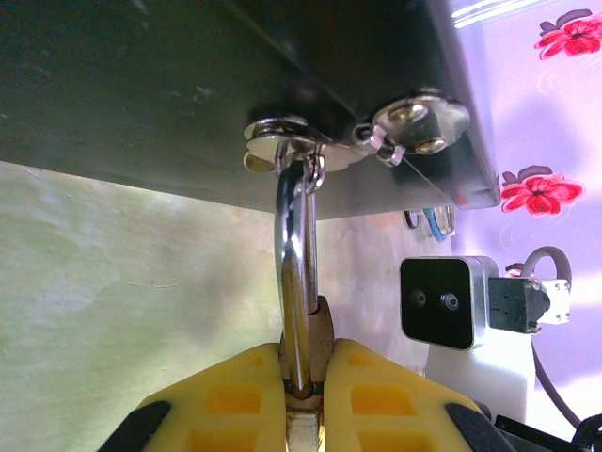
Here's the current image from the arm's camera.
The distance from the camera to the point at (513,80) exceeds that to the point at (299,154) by 60.4 cm.
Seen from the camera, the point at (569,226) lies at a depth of 58.9 cm.
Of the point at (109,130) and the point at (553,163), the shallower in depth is the point at (109,130).
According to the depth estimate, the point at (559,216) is 59.8 cm from the camera.
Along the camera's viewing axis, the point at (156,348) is 10.3 cm out.
